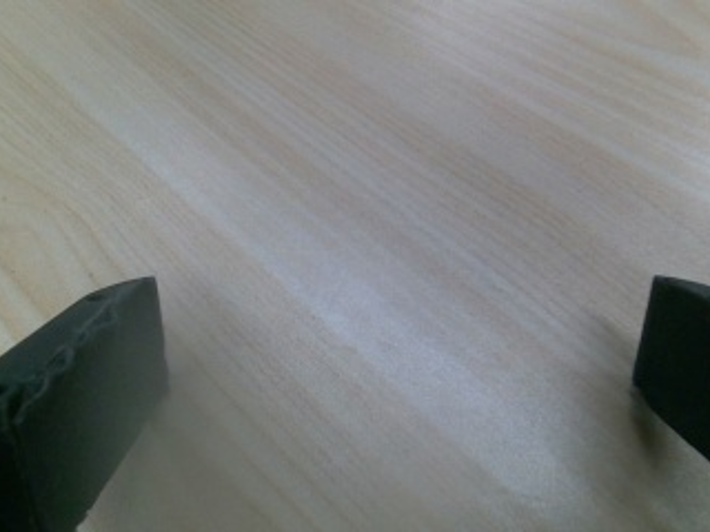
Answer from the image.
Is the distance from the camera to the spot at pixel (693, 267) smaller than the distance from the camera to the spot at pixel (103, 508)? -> Nope.
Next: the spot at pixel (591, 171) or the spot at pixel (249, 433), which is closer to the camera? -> The spot at pixel (249, 433).
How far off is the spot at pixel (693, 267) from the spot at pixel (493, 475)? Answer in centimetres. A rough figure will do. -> 7 centimeters.
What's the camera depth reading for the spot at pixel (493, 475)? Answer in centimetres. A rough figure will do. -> 9 centimeters.
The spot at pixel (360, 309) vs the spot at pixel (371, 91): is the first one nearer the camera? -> Yep.
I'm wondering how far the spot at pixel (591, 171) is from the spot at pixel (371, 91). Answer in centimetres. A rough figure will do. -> 6 centimeters.
